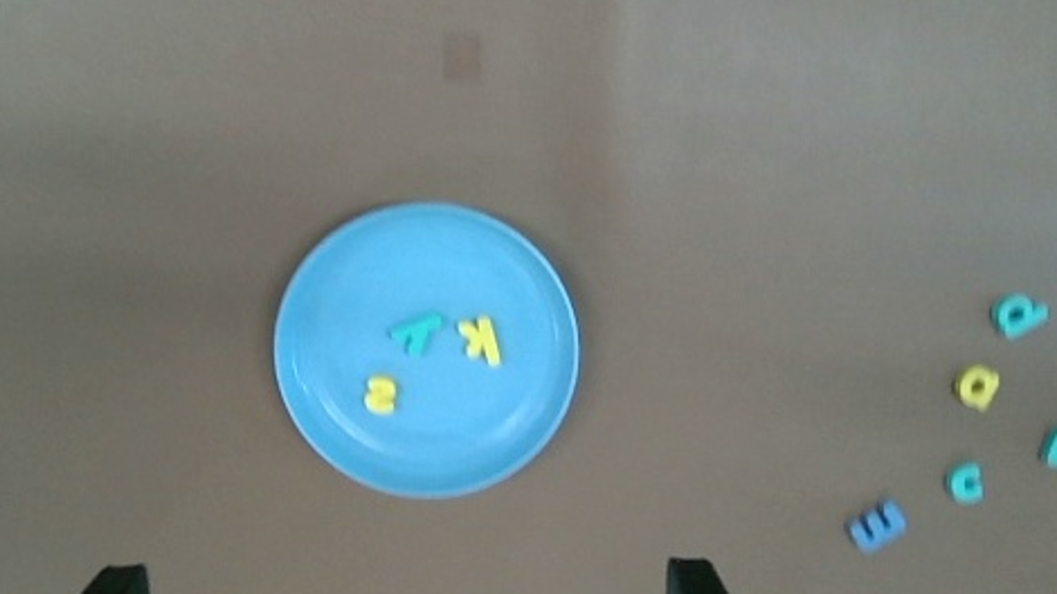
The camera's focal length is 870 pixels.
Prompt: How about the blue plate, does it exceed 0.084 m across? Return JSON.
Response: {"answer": true}

